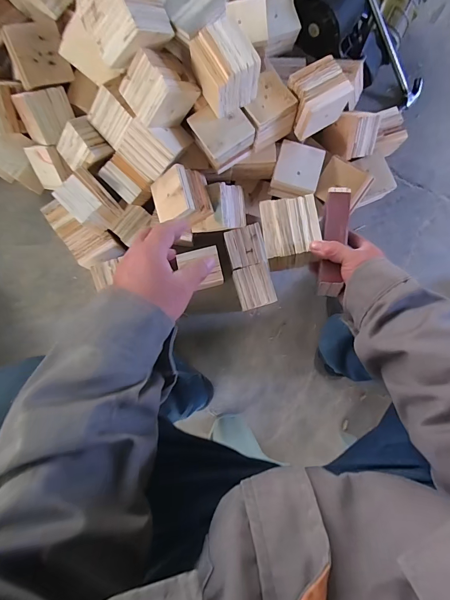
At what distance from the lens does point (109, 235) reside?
776 mm

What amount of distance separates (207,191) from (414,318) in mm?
475

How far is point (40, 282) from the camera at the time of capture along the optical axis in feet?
2.986

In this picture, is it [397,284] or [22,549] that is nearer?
[22,549]

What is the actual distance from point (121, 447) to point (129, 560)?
0.084 metres

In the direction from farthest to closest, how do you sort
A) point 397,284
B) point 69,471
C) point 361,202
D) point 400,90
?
point 400,90 → point 361,202 → point 397,284 → point 69,471

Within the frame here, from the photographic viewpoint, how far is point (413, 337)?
0.360m

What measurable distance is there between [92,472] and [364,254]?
1.257ft

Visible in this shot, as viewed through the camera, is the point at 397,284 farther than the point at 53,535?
Yes

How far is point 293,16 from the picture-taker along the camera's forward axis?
73.0 centimetres

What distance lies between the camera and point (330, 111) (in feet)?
2.103

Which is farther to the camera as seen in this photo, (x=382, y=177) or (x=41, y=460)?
(x=382, y=177)

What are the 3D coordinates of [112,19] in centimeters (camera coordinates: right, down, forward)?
(-17.2, -43.0, 50.9)

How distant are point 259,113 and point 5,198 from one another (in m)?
0.719

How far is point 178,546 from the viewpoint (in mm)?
333

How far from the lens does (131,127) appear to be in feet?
2.040

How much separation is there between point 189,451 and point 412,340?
0.299 metres

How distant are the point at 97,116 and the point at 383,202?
0.690m

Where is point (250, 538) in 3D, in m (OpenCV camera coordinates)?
(0.016, 0.153, 0.212)

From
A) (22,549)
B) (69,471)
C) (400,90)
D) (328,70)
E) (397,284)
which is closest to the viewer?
(22,549)

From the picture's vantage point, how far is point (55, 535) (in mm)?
232

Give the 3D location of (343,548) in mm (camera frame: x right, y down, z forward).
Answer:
(78, 163, 218)

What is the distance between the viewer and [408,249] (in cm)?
84.7
